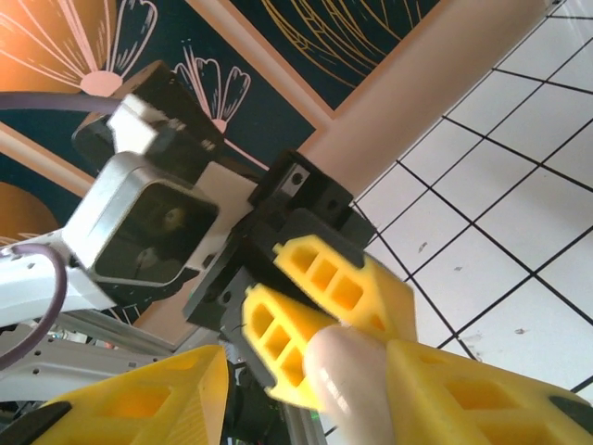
1. Compare the depth of pixel 410,209 and pixel 64,345. Which is farther?
pixel 410,209
2. In this picture, how far from the camera is pixel 39,354 (mm)?
369 mm
3. For this image, determine the depth of pixel 332,378. Give it in mm.
101 mm
4. How distant is pixel 245,138 from pixel 410,209 (mm)?
298 mm
